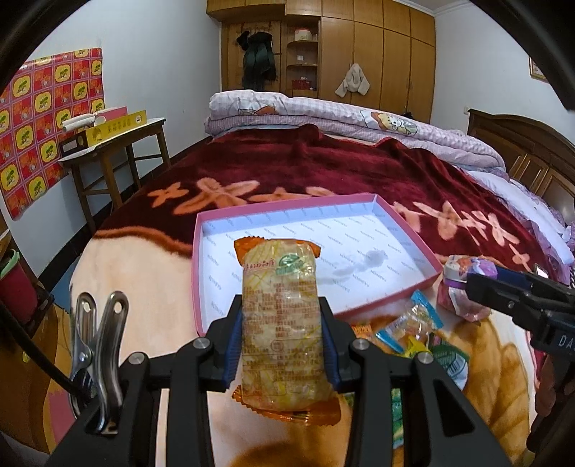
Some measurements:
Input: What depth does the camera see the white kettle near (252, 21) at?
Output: No white kettle in view.
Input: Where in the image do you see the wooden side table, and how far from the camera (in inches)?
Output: (114, 150), 30.8 inches
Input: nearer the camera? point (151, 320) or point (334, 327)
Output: Point (334, 327).
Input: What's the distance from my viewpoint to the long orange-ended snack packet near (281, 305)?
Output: 4.0 inches.
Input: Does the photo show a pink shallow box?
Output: Yes.
